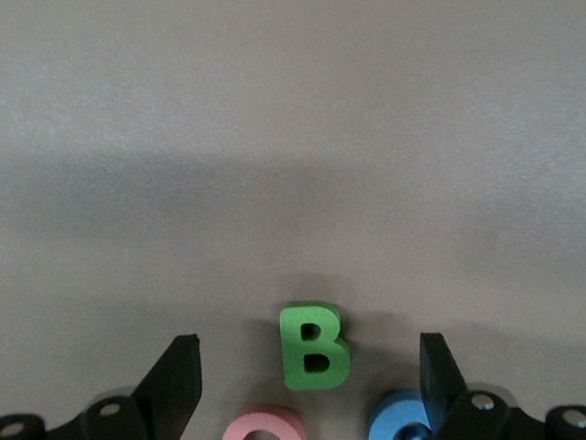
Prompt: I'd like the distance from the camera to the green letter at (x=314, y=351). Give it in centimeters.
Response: Roughly 16.9 centimeters.

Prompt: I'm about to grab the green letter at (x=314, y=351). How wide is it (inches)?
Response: Best guess: 0.9 inches.

